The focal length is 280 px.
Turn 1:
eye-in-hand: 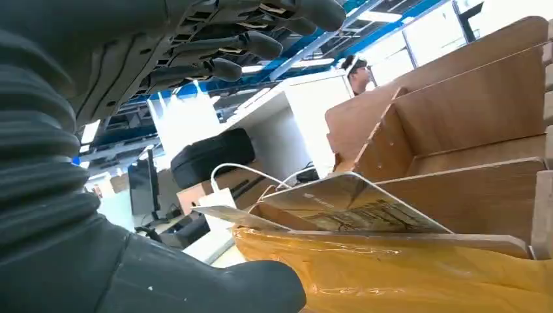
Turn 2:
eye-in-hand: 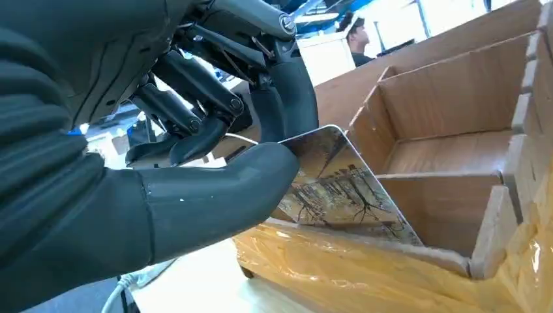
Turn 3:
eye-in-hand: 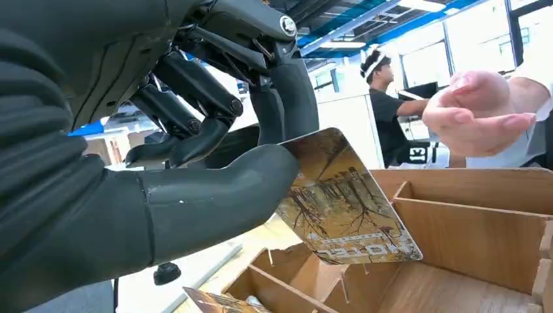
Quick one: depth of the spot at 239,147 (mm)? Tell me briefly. Roughly 847 mm.
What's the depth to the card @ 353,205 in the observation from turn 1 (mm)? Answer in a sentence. It's 102 mm away.
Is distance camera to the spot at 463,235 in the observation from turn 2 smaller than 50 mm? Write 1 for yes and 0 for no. 0
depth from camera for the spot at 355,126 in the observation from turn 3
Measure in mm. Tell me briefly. 638 mm, roughly.
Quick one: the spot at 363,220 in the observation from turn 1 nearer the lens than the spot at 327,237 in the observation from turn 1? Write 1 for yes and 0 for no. 1
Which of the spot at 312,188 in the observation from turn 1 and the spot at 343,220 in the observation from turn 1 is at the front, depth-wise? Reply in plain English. The spot at 312,188 in the observation from turn 1, it seems.
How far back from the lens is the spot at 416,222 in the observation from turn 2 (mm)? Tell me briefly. Approximately 127 mm.
